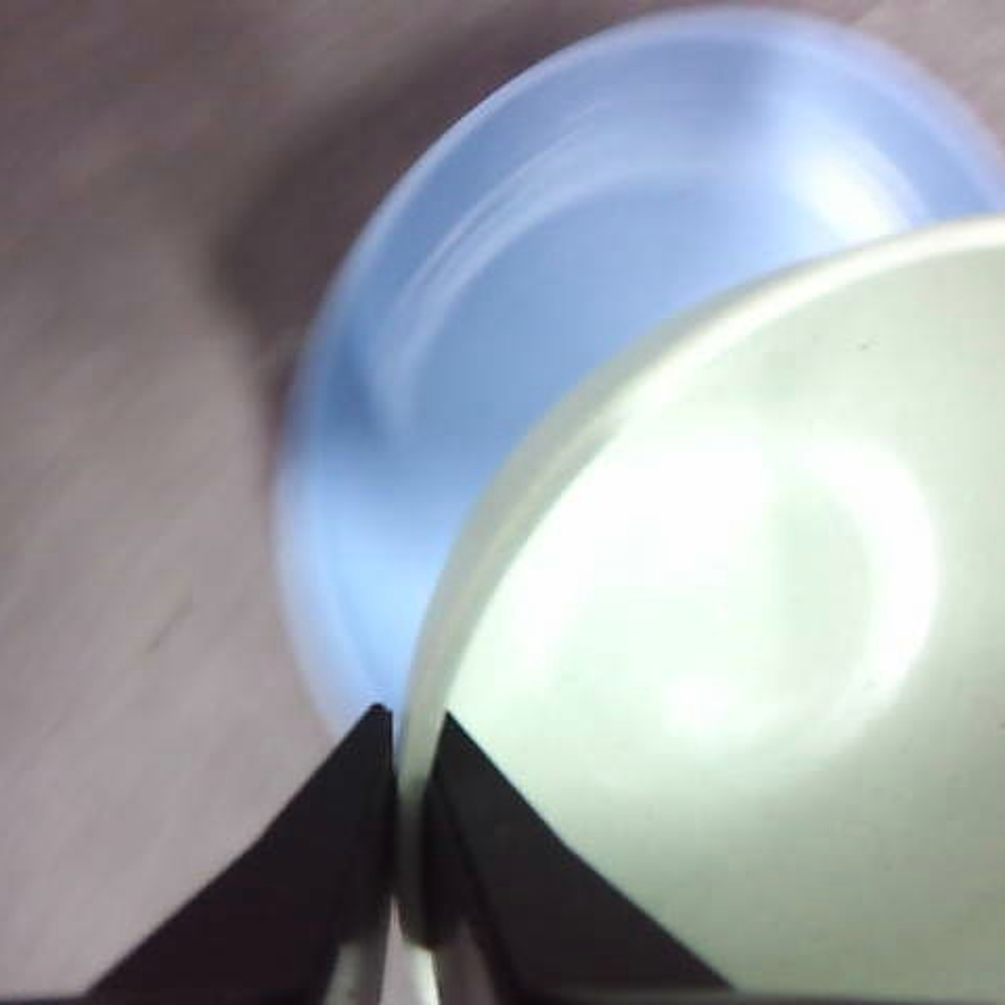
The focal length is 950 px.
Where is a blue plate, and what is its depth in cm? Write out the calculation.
Location: (415, 417)
Opposite edges: (276, 537), (887, 48)
Span in pixels = √((887 − 276)² + (537 − 48)²) = 783 px
Actual span ≈ 20.2 cm
Depth = focal length × actual span / span in pixels = 950 × 20.2 / 783 = 24.5 cm
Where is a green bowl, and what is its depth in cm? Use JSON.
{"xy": [752, 671], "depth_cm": 15.7}
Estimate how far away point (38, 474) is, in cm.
21.9
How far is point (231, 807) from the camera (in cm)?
24.1
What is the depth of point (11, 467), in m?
0.217
